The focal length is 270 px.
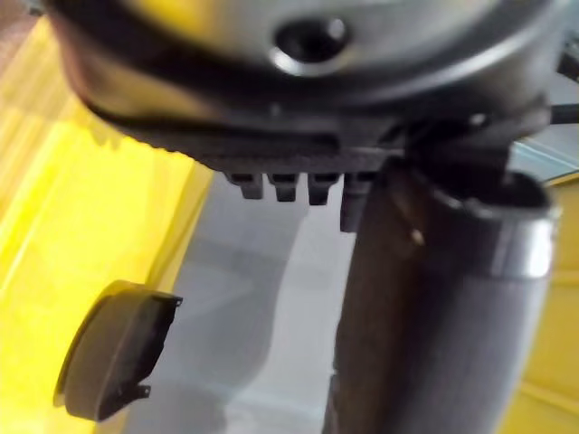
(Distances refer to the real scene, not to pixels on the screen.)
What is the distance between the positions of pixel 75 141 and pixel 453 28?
212 millimetres

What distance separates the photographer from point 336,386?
6.8cm

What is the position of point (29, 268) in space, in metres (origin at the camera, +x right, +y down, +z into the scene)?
(-0.160, 0.021, 0.157)

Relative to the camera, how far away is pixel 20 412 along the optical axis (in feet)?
0.59

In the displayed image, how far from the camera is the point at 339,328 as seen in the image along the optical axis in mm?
67

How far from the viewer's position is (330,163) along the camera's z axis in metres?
0.07

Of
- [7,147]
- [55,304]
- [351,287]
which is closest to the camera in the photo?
[351,287]

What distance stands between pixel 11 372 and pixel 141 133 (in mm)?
211

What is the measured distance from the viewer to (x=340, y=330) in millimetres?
66

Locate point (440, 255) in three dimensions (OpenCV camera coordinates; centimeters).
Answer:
(2.1, 0.4, 4.2)

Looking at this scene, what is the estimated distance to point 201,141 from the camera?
2.09 inches

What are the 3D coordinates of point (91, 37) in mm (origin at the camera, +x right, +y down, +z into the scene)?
(-30, -28, 38)

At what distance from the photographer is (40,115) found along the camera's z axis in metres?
0.14

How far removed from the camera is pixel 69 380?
0.24m

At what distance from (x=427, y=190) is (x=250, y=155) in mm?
39

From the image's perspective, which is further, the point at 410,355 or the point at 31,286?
the point at 31,286

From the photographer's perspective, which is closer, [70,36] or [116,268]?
[70,36]

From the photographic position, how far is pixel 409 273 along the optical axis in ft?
0.15

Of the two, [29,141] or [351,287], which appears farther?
[29,141]

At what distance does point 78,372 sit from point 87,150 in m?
0.19

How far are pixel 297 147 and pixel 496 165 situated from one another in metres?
0.04

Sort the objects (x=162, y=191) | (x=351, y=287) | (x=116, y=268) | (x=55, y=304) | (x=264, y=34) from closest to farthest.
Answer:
1. (x=264, y=34)
2. (x=351, y=287)
3. (x=55, y=304)
4. (x=116, y=268)
5. (x=162, y=191)

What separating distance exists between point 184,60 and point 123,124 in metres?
0.02
